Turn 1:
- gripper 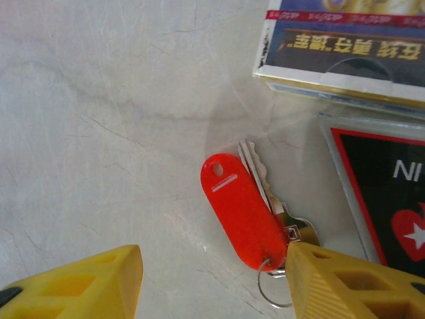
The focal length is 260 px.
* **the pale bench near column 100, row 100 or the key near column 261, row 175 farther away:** The pale bench.
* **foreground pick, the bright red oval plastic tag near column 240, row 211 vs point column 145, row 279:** The bright red oval plastic tag near column 240, row 211.
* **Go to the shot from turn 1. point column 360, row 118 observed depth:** 3.1 inches.
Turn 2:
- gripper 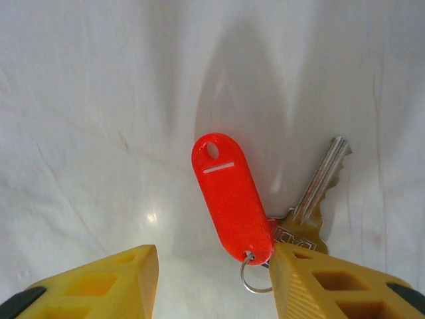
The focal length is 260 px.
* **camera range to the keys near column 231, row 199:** 3.5 inches.
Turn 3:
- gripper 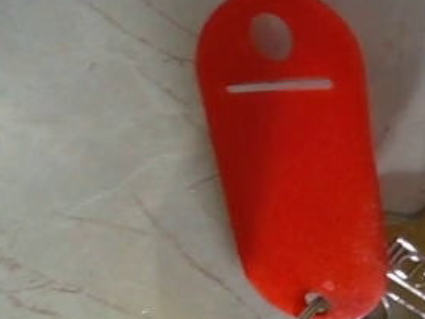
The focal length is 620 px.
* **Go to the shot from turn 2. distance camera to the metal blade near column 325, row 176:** 3.4 inches.
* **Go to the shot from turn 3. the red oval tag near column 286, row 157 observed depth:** 3.1 inches.
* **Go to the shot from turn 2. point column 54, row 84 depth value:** 4.2 inches.
